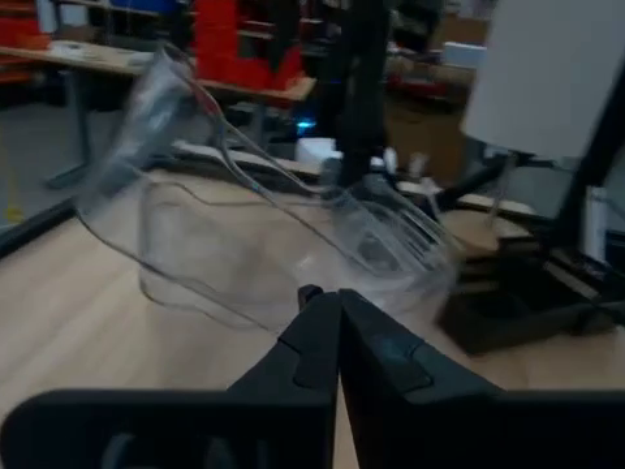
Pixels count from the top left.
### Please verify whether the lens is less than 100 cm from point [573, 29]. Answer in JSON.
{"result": true}

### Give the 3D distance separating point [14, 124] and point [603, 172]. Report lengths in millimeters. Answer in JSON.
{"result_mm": 4165}

